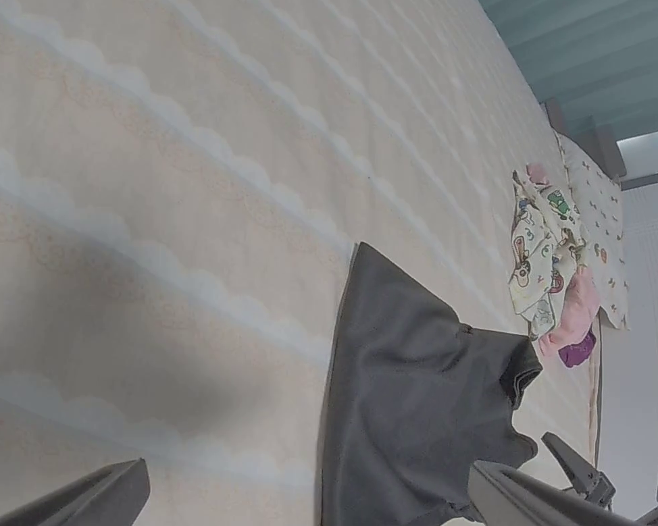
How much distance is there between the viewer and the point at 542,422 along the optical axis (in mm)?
544

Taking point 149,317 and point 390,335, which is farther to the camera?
point 390,335

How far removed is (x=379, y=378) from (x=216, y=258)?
0.132m

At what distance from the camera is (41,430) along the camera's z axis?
3.97 inches

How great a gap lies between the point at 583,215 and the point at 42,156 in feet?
4.481

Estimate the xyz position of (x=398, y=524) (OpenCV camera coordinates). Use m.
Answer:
(0.056, 0.195, 0.219)

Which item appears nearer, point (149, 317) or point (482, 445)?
point (149, 317)

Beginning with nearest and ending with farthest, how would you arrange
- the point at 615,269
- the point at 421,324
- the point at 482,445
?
the point at 421,324 → the point at 482,445 → the point at 615,269

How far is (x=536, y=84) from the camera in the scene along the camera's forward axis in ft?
4.780

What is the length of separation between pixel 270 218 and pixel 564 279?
0.527 metres

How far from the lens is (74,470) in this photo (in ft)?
0.345

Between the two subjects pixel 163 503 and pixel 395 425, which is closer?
pixel 163 503

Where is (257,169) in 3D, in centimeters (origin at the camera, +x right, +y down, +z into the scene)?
(-4.2, -5.7, 20.6)

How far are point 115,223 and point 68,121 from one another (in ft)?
0.180

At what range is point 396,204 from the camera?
304 mm

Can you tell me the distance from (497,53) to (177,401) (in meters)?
1.100

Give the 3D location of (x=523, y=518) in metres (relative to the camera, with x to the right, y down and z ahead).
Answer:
(0.044, 0.055, 0.059)

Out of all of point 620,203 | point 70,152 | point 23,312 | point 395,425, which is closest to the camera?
point 23,312

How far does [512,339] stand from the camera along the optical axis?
363 millimetres

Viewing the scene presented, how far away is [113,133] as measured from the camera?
0.485 feet

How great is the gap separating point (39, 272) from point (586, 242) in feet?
2.494

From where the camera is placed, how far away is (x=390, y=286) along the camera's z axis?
0.257 m

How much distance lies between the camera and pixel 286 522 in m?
0.165
